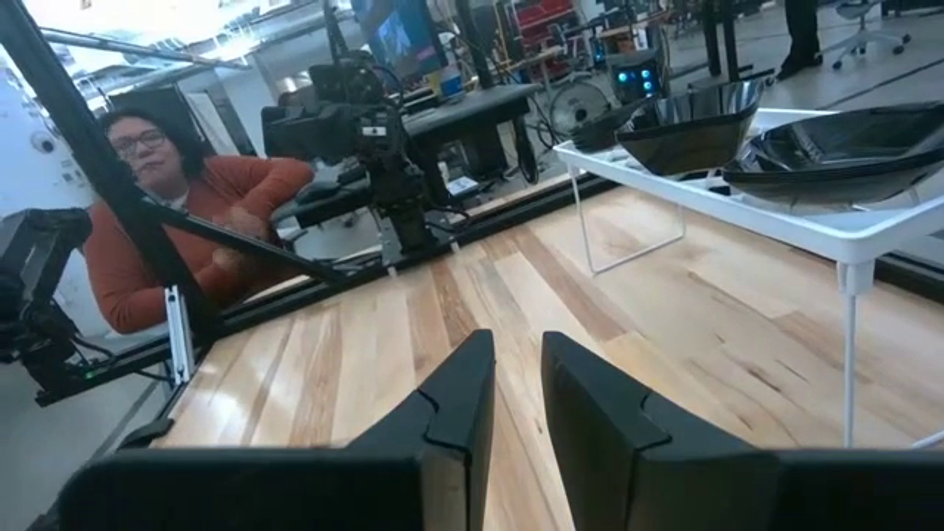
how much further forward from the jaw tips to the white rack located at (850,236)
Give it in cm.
Still 9.8 centimetres.
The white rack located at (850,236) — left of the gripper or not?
no
